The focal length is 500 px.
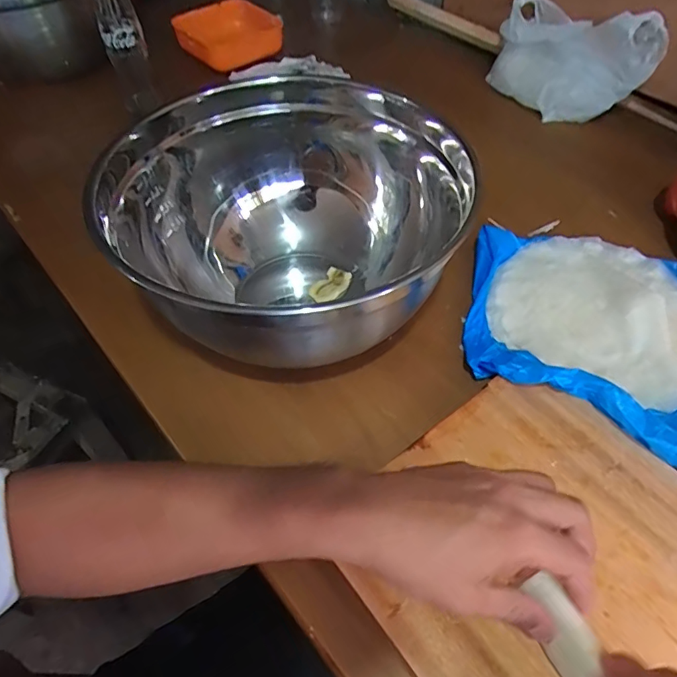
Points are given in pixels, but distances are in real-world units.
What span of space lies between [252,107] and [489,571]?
474 mm

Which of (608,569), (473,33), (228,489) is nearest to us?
(228,489)

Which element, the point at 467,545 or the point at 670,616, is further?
the point at 670,616

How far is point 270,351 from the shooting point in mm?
388

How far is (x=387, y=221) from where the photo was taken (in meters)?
0.460

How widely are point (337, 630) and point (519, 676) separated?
4.72 inches

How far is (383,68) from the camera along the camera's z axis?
1.012 metres

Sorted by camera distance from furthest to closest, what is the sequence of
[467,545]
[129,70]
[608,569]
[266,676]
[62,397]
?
[62,397]
[129,70]
[266,676]
[608,569]
[467,545]

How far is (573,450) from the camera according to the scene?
15.97 inches

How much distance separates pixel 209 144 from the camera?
512 millimetres

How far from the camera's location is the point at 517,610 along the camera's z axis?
0.299 meters

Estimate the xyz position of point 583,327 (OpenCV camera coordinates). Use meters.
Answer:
(0.243, -0.011, 0.497)

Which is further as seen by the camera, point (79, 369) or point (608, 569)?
point (79, 369)

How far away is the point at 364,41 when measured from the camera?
101.7cm

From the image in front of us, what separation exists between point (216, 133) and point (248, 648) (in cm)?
50.2

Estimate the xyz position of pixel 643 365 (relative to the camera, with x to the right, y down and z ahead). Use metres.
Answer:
(0.283, 0.025, 0.467)

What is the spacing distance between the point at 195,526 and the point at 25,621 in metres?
1.064

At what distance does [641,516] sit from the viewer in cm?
37.4

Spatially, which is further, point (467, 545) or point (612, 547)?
point (612, 547)

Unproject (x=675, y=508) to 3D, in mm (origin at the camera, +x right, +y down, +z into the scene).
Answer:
(251, 127, 375)

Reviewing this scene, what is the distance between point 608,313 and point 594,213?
0.587 feet

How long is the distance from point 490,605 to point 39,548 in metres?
0.275

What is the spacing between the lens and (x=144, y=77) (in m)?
0.794
